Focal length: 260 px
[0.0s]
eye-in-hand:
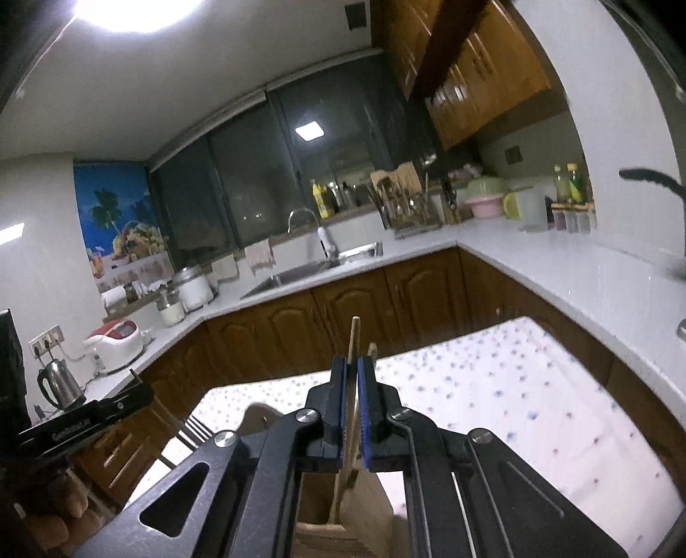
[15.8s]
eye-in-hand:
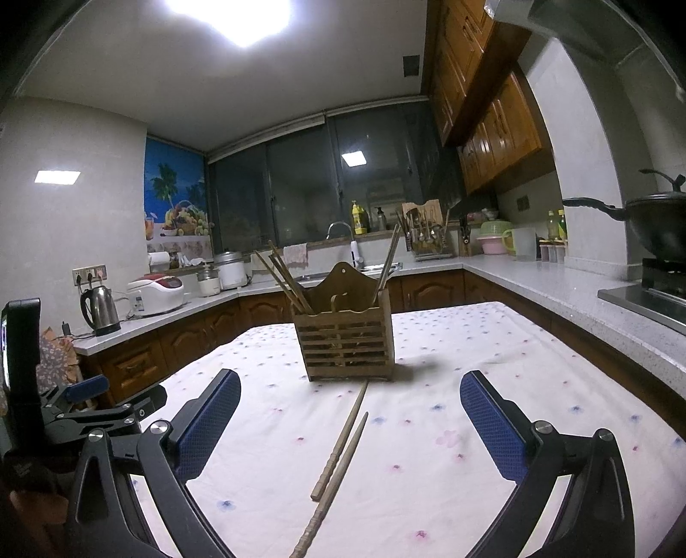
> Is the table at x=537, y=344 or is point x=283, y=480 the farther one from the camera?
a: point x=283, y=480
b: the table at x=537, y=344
b: the table at x=537, y=344
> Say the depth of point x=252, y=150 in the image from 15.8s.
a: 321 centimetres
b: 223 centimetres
b: 223 centimetres
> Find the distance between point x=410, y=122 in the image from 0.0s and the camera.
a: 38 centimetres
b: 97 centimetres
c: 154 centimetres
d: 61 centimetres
c: 154 centimetres
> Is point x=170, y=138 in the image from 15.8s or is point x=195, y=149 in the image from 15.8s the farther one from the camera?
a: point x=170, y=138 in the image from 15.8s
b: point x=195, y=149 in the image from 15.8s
b: point x=195, y=149 in the image from 15.8s
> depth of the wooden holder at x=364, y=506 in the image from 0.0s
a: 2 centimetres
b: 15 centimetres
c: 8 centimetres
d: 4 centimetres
b: 15 centimetres
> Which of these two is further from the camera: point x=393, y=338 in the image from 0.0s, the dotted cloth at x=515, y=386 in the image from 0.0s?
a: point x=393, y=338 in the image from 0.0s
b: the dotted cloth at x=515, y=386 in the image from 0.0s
a: point x=393, y=338 in the image from 0.0s
